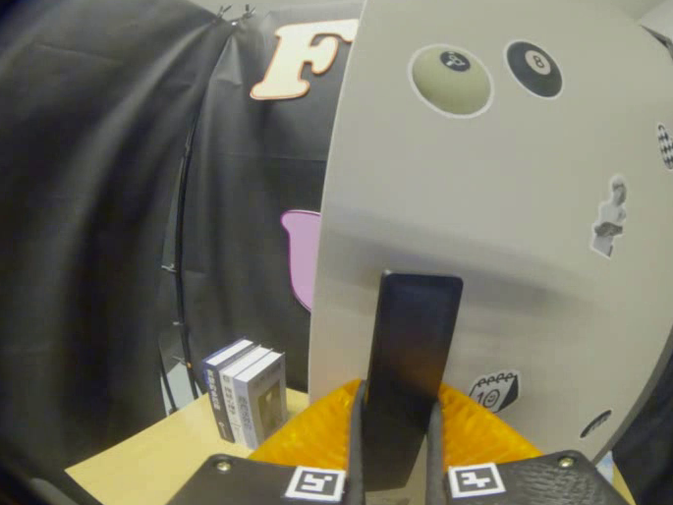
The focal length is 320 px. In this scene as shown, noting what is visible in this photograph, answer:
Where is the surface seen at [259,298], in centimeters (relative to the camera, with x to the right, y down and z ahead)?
(-20.8, 13.7, 83.7)

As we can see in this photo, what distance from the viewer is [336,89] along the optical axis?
0.699m

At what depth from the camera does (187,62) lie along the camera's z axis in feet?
2.303

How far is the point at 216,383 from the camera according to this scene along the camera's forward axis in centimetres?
57.6

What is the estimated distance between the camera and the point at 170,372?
39.45 inches

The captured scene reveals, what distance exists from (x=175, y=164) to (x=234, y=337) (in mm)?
586

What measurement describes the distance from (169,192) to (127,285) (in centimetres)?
31.7

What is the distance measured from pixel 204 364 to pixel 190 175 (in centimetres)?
59.1

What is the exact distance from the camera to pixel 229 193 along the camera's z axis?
82.2cm

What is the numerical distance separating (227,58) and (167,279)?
789 mm

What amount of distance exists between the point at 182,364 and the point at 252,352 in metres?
0.499

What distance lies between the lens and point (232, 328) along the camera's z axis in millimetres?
881

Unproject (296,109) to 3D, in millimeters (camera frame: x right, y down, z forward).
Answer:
(-117, -411, 741)

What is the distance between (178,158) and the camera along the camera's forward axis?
0.805 m

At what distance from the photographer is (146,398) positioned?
2.680 feet

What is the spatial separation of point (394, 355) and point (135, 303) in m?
0.921

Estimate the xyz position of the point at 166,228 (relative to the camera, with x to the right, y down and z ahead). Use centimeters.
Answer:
(-49.9, -8.0, 84.3)

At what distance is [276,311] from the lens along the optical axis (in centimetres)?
82.8
